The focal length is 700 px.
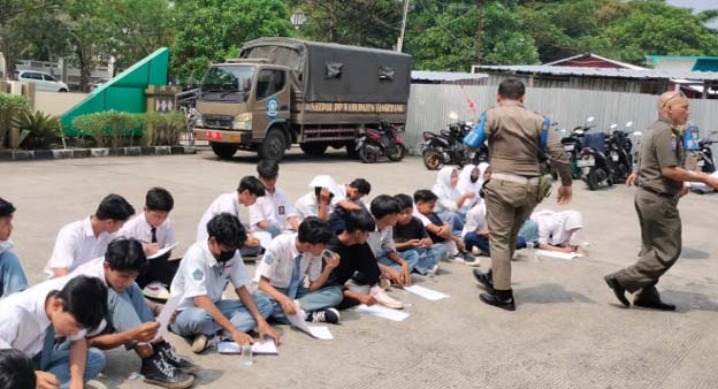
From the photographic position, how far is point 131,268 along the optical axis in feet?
11.6

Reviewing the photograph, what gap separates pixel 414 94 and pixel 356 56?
3038 millimetres

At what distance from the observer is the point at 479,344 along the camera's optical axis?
15.8 ft

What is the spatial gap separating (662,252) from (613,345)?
3.44 feet

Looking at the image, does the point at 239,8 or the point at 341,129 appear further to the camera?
the point at 239,8

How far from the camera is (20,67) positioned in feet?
129

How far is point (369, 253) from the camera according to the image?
5367 millimetres

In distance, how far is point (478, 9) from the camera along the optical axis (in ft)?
94.0

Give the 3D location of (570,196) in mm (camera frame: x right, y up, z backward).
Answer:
(1665, -14, -5523)

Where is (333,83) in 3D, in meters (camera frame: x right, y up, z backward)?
(-0.59, 2.52, -15.92)

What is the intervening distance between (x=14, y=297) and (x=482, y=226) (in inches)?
205

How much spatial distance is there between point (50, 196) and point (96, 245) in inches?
207

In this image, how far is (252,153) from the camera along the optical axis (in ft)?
55.3

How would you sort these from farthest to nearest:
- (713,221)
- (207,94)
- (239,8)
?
(239,8)
(207,94)
(713,221)

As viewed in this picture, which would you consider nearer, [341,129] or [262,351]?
[262,351]

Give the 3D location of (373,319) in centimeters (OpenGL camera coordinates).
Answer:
(11, -92, -517)

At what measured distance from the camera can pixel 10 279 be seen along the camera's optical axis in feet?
12.6

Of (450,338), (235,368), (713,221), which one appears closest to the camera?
(235,368)

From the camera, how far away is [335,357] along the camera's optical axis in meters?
4.38

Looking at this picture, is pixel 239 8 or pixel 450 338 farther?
pixel 239 8

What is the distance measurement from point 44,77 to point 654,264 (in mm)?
33554

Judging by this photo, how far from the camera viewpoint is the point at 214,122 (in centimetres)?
1458

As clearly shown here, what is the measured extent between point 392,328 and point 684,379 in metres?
1.91
